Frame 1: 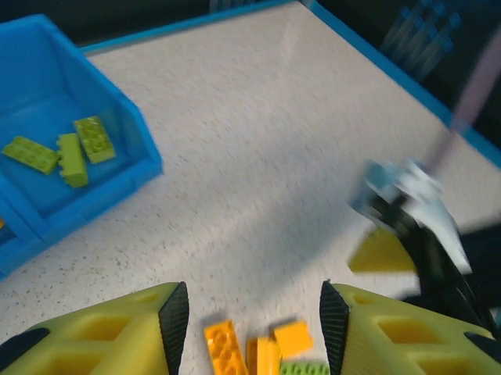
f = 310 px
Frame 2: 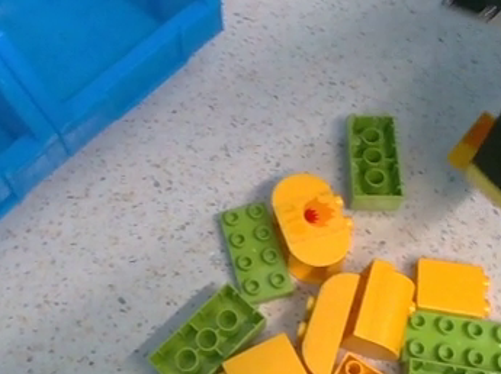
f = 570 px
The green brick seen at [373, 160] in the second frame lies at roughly 0.379 m from the camera.
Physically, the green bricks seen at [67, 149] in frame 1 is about 0.070 m in length.
